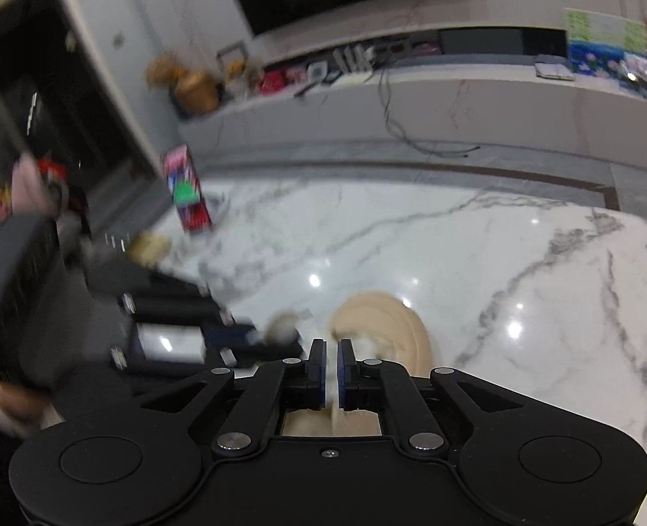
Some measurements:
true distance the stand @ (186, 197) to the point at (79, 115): 2.84 m
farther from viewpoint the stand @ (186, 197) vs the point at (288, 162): The point at (288, 162)
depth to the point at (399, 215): 0.46 m
